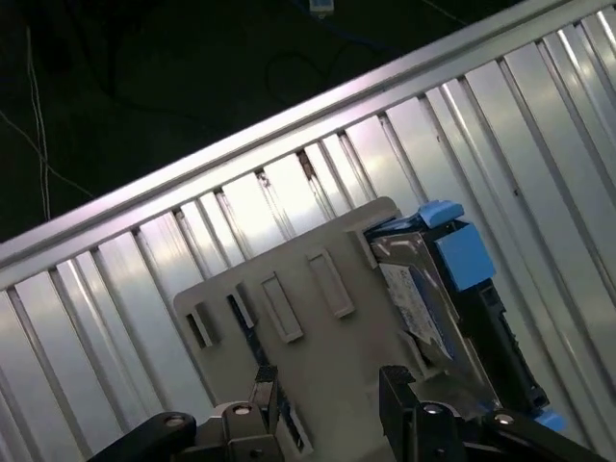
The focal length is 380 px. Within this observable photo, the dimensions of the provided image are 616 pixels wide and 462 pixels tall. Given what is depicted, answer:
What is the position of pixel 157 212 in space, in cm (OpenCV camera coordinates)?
(-12.9, -2.0, 33.3)

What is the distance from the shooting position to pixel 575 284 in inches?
13.21

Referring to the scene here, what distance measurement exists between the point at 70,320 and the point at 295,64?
1055mm

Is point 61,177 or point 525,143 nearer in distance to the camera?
point 525,143

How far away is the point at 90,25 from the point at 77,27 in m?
0.042

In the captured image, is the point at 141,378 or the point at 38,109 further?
the point at 38,109

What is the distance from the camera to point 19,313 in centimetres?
32.9

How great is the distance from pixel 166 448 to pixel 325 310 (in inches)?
9.04

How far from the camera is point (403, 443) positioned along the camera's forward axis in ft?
0.371

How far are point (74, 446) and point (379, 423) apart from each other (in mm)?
262

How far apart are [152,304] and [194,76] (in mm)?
1025

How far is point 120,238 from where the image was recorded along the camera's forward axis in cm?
33.1

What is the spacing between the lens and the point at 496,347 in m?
0.178

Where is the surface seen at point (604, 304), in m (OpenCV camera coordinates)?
(0.266, 0.062, 0.335)

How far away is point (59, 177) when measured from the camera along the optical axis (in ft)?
3.802

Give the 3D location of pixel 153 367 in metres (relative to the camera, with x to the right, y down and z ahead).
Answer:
(-0.132, 0.114, 0.329)

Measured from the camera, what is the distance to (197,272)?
1.087 ft

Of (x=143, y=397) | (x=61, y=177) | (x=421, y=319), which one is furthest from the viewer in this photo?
(x=61, y=177)

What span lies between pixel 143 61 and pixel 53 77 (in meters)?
0.283

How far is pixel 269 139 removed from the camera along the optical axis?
1.126 ft

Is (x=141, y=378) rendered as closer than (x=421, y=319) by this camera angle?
No

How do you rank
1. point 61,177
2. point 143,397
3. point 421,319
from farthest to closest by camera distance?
point 61,177, point 143,397, point 421,319

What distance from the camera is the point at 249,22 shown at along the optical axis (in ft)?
3.842
